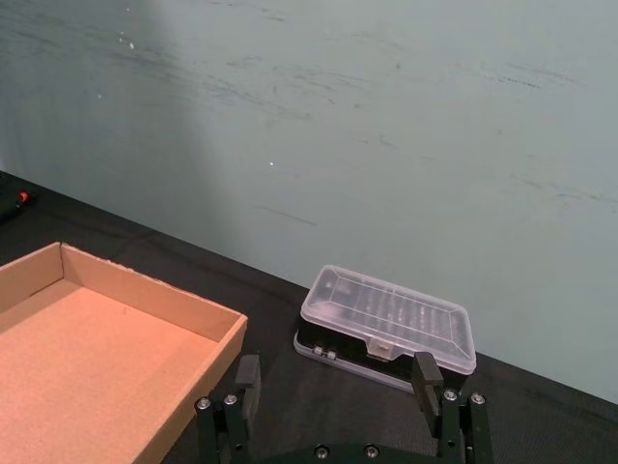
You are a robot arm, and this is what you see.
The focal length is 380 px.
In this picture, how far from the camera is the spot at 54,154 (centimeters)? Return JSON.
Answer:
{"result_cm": 88.2}
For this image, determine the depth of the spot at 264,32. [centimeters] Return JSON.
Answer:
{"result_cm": 61.3}
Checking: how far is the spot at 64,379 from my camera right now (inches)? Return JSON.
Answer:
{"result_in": 10.9}
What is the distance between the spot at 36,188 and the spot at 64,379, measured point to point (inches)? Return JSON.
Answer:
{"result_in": 13.9}
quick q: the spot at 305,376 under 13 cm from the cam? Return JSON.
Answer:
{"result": false}
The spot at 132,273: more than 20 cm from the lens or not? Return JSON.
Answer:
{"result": true}
